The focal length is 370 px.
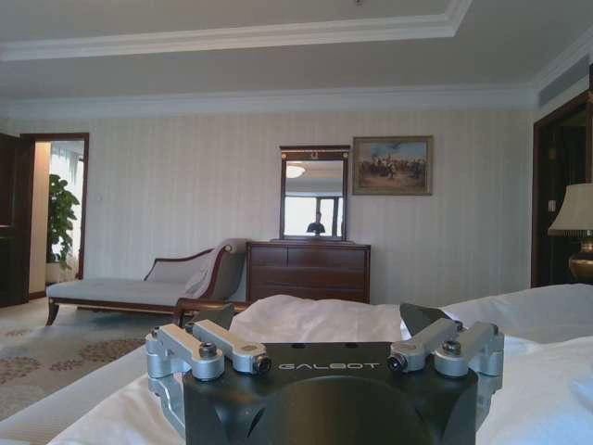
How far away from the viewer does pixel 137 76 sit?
354.8 centimetres

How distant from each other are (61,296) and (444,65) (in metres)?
4.04

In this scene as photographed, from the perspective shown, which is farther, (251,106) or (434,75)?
(251,106)

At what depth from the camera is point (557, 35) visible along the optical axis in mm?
2699

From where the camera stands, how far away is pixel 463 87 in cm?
358.8

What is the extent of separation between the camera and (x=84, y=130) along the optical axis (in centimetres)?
420.1

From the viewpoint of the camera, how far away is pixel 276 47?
2949mm

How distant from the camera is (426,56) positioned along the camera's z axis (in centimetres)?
303.0

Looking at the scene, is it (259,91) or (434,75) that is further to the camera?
(259,91)

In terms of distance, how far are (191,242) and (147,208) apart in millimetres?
641

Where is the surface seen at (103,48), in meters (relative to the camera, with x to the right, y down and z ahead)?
(-1.658, -1.517, 3.091)

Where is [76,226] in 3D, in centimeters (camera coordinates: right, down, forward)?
(-279.0, -0.2, 457.6)

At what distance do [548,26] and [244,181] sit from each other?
285.6 centimetres

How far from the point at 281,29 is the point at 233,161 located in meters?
1.47

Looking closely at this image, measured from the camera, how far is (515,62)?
121.59 inches

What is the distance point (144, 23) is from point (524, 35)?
2.90m

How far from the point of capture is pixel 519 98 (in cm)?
352.3

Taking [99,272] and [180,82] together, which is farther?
[99,272]

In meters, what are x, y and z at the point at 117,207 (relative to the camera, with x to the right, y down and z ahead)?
(-2.039, -0.222, 4.107)

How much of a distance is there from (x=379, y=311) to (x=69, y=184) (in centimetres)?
428.0

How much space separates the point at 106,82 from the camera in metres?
3.71
